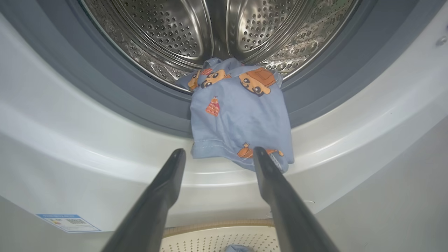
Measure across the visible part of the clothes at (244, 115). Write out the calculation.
Real span ~ 9.9 cm
Edge pixels: (191, 124), (286, 108)
Span in pixels = sqrt((286 - 191)**2 + (124 - 108)**2) = 96 px
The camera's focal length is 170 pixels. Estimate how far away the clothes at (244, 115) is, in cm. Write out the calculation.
Distance from the camera = focal length * real span / span in pixels = 170 * 9.9 / 96 = 17.5 cm
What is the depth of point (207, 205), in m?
0.29
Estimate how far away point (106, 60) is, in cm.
15.5
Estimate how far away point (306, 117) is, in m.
0.19
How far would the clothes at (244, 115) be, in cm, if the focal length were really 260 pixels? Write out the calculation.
Distance from the camera = focal length * real span / span in pixels = 260 * 9.9 / 96 = 26.8 cm
